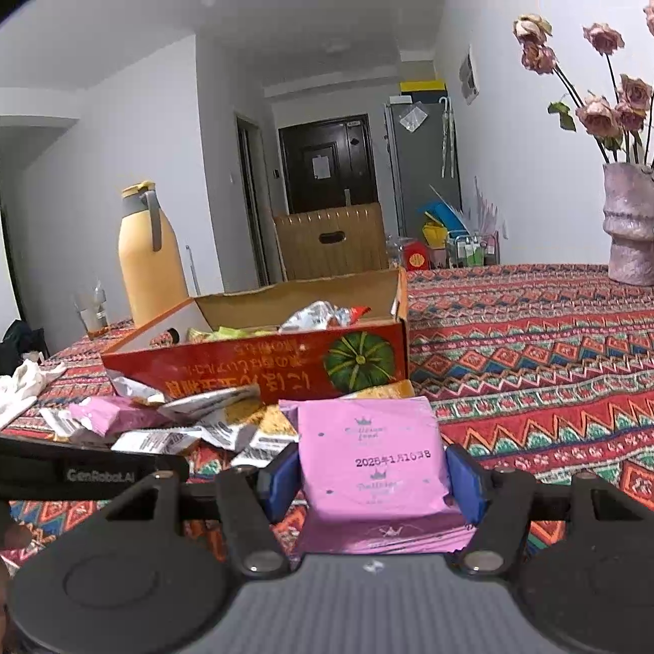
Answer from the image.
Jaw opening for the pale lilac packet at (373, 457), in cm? 5.1
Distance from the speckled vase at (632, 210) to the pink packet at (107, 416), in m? 0.814
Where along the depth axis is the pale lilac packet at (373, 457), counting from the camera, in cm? 13.0
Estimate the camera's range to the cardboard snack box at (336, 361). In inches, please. 12.1
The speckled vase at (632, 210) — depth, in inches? 20.6
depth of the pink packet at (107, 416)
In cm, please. 25.3
